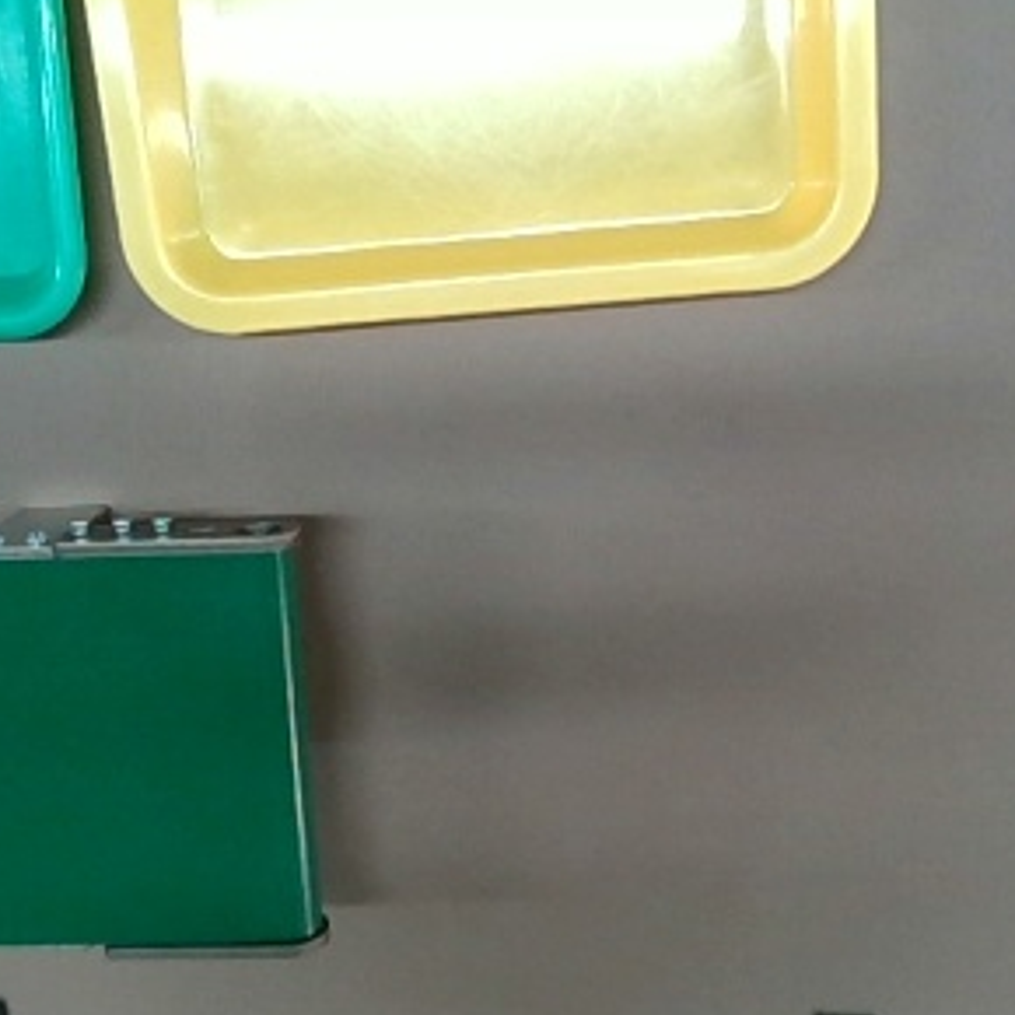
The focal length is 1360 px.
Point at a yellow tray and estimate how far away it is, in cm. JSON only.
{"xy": [484, 1], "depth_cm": 47.8}
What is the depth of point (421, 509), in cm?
52.6
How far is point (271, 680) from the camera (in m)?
0.477
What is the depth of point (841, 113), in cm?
46.4
